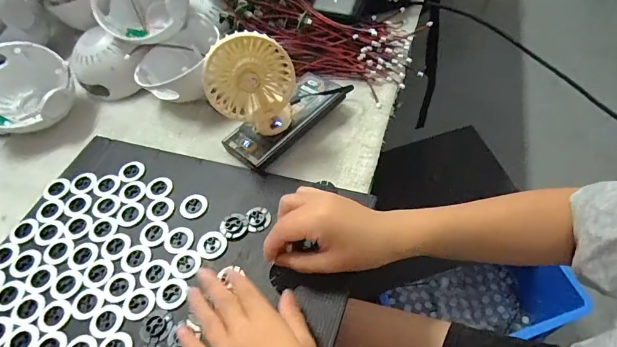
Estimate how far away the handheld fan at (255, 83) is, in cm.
41.0
